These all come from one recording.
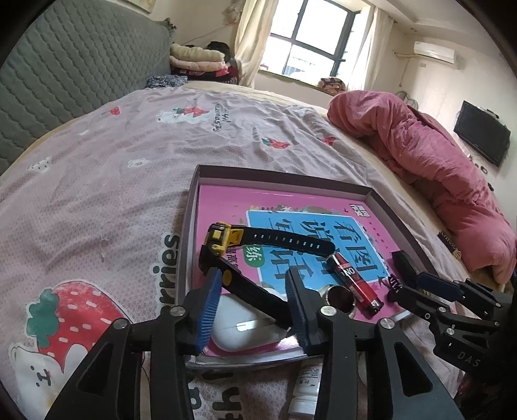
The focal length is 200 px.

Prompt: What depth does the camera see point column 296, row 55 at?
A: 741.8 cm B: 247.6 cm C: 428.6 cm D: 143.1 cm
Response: B

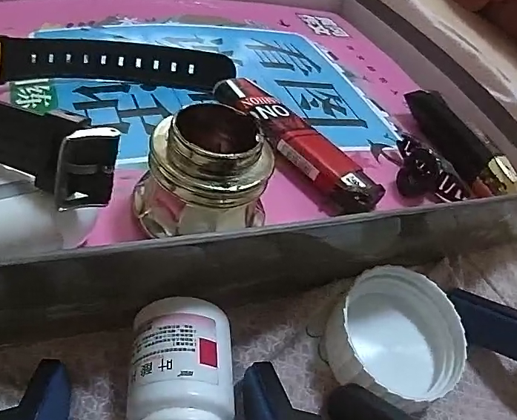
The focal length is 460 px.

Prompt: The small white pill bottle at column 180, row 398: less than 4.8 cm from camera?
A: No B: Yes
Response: A

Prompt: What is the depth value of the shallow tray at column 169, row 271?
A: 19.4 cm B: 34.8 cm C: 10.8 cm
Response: C

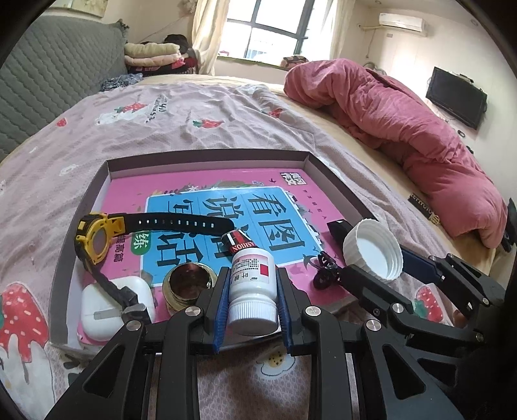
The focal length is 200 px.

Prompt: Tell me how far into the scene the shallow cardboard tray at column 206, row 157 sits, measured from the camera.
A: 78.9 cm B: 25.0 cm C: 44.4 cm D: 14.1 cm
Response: B

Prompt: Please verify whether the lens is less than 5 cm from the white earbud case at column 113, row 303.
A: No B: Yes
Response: A

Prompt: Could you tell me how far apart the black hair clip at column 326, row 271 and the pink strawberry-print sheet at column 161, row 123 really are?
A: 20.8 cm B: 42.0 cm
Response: B

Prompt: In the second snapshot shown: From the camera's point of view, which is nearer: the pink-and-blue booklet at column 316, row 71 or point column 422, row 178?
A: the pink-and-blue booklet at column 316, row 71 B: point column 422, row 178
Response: B

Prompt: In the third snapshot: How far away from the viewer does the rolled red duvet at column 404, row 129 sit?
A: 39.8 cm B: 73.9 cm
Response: A

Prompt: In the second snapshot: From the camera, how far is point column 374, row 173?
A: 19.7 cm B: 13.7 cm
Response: A

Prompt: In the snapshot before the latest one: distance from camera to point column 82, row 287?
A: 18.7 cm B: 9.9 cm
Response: B

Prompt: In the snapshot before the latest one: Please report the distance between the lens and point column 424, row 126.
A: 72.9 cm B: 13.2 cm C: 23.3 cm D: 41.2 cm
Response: C

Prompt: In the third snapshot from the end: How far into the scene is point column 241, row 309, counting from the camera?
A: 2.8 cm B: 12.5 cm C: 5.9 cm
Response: B

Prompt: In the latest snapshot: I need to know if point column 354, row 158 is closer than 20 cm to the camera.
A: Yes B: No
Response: B

